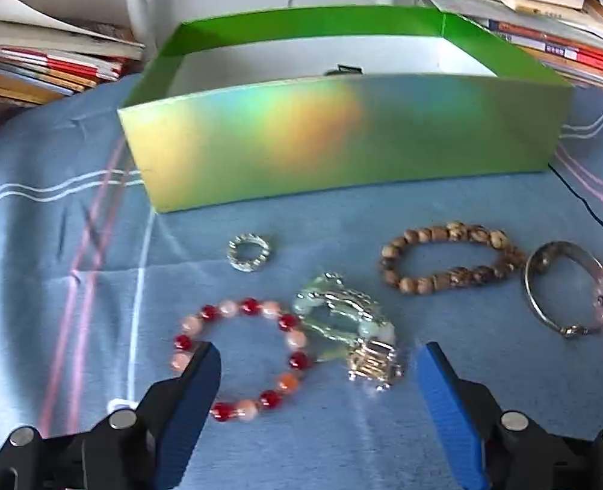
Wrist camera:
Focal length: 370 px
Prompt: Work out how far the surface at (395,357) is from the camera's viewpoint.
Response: 135 millimeters

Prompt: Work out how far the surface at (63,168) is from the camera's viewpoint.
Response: 271 millimeters

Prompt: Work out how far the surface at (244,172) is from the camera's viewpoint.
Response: 203 millimeters

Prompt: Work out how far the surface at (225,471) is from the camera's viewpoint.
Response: 118 millimeters

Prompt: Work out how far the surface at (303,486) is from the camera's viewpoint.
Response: 113 millimeters

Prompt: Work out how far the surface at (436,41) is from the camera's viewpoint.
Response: 336 millimeters

